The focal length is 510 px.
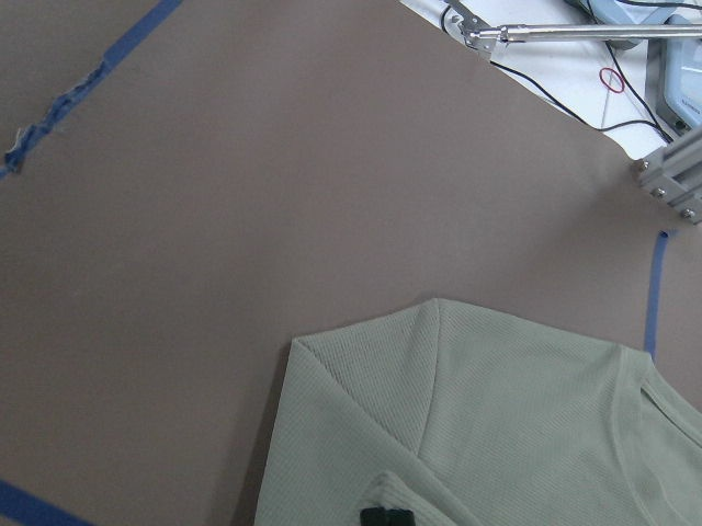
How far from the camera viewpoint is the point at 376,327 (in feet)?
0.942

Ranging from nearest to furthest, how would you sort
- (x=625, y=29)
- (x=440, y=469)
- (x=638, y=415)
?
(x=440, y=469) < (x=638, y=415) < (x=625, y=29)

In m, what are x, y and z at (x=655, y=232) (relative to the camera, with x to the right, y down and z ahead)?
(0.247, -0.027, 0.413)

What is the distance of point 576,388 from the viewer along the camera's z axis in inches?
12.75

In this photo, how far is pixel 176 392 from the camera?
235mm

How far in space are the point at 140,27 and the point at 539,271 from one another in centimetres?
29.8

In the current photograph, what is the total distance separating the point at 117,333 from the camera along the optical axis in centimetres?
23.5

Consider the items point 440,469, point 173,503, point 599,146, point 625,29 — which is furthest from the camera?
point 625,29

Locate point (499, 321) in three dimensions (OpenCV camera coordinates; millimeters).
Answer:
(93, 35, 320)

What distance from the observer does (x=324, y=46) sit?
0.356 metres

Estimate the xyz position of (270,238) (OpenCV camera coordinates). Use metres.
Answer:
(-0.045, -0.015, 0.284)

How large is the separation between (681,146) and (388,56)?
24.0 centimetres

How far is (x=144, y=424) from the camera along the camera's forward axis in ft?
0.737

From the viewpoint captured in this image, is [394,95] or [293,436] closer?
[293,436]

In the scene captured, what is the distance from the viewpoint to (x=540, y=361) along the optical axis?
0.321m

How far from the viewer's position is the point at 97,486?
0.209 metres

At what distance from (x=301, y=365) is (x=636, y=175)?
33.6 cm

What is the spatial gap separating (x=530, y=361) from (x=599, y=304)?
8.3cm

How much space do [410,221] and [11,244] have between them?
0.707ft

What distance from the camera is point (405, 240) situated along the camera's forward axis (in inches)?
12.53

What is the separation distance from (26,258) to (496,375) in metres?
0.256

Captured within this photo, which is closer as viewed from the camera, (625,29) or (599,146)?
(599,146)

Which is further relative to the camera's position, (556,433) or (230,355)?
(556,433)
